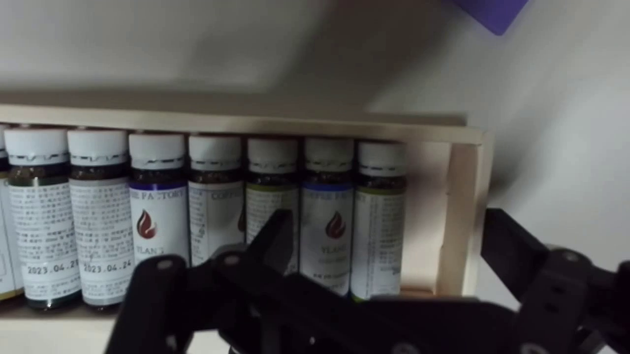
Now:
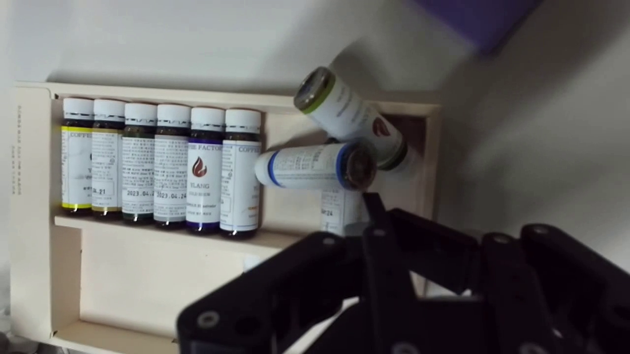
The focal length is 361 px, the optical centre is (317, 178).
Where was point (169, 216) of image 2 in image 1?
[107, 297]
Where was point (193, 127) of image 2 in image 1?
[134, 164]
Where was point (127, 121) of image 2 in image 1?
[11, 159]
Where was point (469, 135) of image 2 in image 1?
hidden
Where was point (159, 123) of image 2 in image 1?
[74, 160]
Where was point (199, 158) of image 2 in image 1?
[144, 212]
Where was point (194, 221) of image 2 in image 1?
hidden
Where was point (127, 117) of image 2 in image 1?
[11, 153]
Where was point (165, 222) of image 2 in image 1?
[102, 306]
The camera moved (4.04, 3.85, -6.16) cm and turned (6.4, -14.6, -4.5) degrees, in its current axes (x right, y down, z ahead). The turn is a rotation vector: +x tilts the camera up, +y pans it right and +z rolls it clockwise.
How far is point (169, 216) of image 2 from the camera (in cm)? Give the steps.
In image 1: (107, 297)
Lens distortion: small
Corrected for the turn = (107, 297) rotated by (-6.4, 14.6, 4.5) degrees = (202, 315)
Parallax in y = 315 - 216 = 99 px
Pixels from centre = 315 - 178 = 137 px
Depth = (focal length · move down - pixels from centre · move ahead) / parallax = (361 · 3.85 - 137 · (-6.16)) / 99 = (1389.85 - (-843.92)) / 99 = 2233.77 / 99 = 22.6 cm
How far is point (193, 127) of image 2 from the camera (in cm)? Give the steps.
In image 1: (134, 164)
Lens distortion: small
Corrected for the turn = (134, 164) rotated by (-6.4, 14.6, 4.5) degrees = (238, 194)
Parallax in y = 194 - 127 = 67 px
Pixels from centre = 194 - 178 = 16 px
Depth = (focal length · move down - pixels from centre · move ahead) / parallax = (361 · 3.85 - 16 · (-6.16)) / 67 = (1389.85 - (-98.56)) / 67 = 1488.41 / 67 = 22.2 cm
